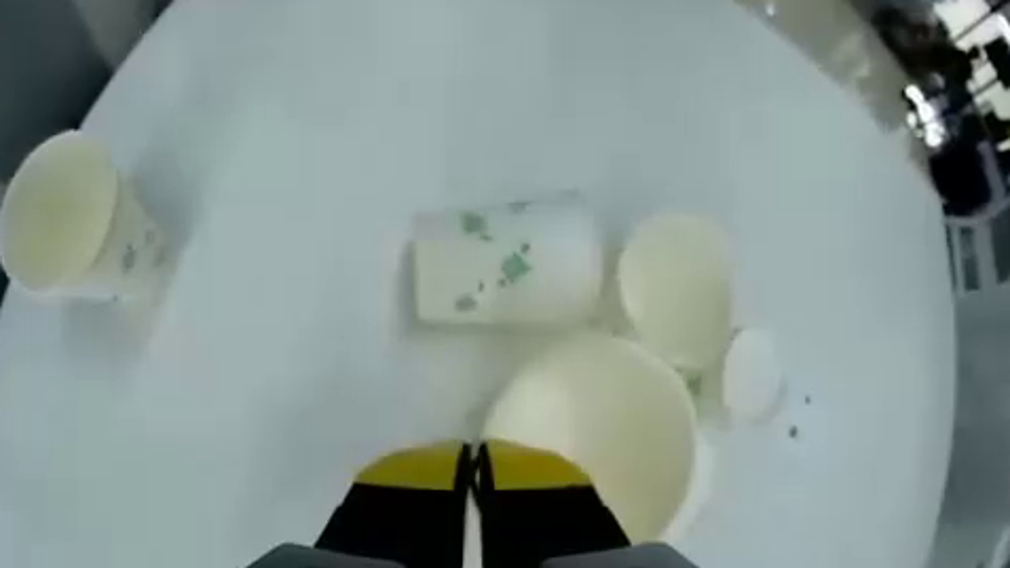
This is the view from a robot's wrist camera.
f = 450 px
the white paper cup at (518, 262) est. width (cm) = 5.4
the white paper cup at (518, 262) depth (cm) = 19.9
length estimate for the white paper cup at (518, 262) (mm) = 85
